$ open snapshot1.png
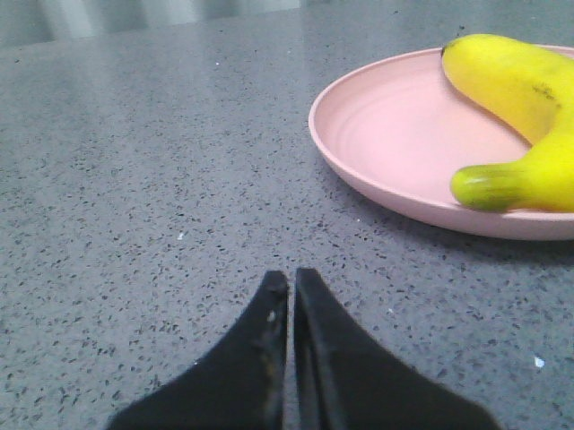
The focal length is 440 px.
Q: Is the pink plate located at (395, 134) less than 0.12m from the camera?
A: No
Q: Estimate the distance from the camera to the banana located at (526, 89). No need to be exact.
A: About 0.23m
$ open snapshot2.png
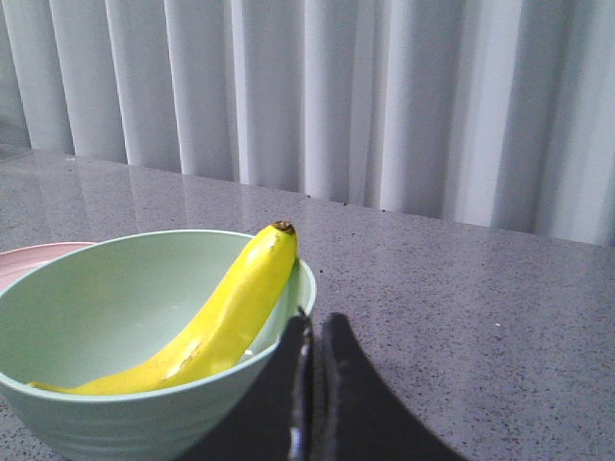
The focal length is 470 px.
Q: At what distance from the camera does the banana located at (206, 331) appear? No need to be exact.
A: About 0.31m
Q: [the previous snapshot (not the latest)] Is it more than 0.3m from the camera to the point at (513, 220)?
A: No
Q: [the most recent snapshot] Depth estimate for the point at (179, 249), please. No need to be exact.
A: About 0.38m
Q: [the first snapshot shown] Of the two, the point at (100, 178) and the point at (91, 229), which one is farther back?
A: The point at (100, 178)
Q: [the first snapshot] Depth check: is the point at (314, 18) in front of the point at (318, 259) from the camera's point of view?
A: No
